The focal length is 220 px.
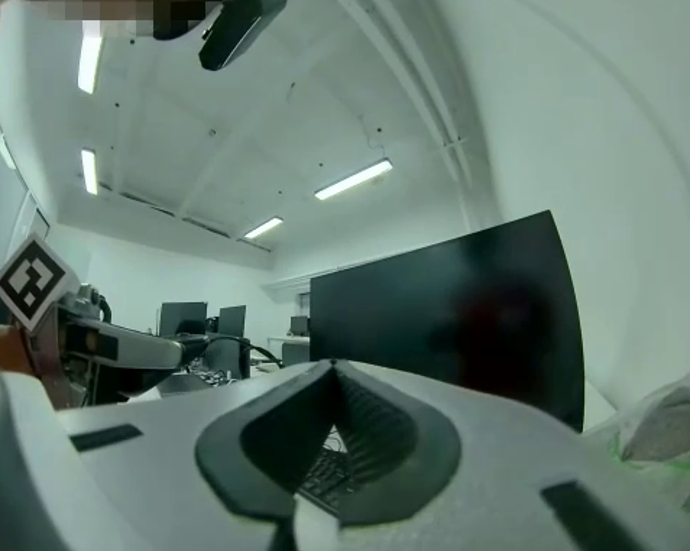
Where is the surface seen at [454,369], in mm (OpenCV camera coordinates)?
(200, 173, 366)

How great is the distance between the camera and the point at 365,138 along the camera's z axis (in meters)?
2.652

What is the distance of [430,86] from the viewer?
1.355 meters

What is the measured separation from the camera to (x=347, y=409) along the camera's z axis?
0.322 ft

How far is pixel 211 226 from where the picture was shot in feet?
15.592

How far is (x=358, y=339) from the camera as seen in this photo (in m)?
0.525

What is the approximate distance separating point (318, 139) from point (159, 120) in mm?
2301

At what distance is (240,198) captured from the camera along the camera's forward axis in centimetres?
392.7

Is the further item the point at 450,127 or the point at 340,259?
the point at 340,259

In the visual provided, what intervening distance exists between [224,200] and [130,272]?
2.450m

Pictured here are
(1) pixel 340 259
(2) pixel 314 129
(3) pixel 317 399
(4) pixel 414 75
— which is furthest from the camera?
(1) pixel 340 259

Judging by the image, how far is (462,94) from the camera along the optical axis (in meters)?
1.688

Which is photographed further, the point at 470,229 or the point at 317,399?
the point at 470,229

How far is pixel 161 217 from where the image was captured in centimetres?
382.6

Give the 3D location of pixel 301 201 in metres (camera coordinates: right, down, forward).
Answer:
(-0.863, -1.468, 4.128)

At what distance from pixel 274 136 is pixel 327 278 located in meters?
2.879

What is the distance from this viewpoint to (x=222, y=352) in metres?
1.191

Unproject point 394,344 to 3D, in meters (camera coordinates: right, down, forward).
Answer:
(0.106, 0.150, 0.459)

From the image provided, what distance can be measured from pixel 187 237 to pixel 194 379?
4584mm

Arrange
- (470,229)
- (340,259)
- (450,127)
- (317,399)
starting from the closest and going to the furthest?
1. (317,399)
2. (450,127)
3. (470,229)
4. (340,259)

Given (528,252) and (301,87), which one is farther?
(301,87)

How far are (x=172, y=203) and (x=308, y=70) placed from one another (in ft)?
13.397

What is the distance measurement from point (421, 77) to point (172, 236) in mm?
5292
